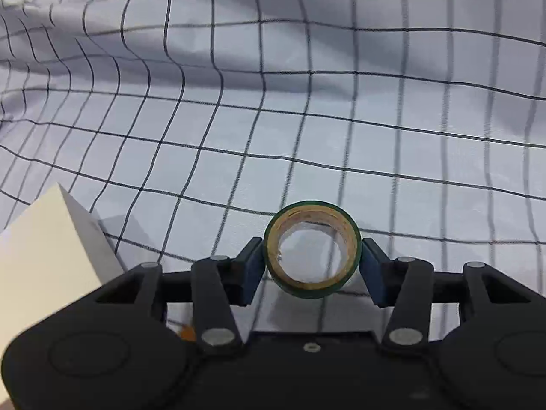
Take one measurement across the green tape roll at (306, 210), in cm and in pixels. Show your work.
Physical size ~ 4.0 cm
Edge pixels: (312, 200), (312, 297)
Apparent size = 297 - 200 = 97 px
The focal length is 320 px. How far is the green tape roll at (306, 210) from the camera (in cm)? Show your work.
Distance from the camera = focal length * physical size / apparent size = 320 * 4.0 / 97 = 13.2 cm
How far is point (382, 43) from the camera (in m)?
0.196
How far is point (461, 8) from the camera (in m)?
0.173
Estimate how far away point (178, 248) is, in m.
0.172
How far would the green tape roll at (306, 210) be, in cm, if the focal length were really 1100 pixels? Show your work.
Distance from the camera = focal length * physical size / apparent size = 1100 * 4.0 / 97 = 45.4 cm
